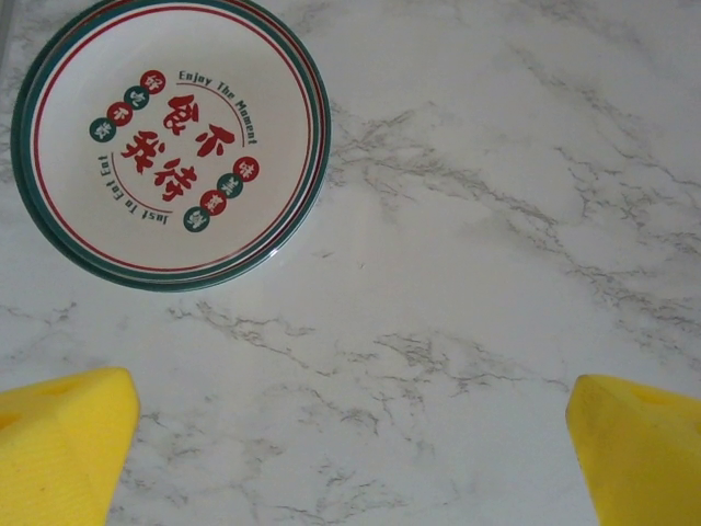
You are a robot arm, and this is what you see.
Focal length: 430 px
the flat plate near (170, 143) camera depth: 27.2 cm
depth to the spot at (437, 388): 28.2 cm
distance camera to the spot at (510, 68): 30.7 cm
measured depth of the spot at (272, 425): 27.8 cm
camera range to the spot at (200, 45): 27.4 cm
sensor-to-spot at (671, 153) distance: 30.2 cm
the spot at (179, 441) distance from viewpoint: 27.6 cm
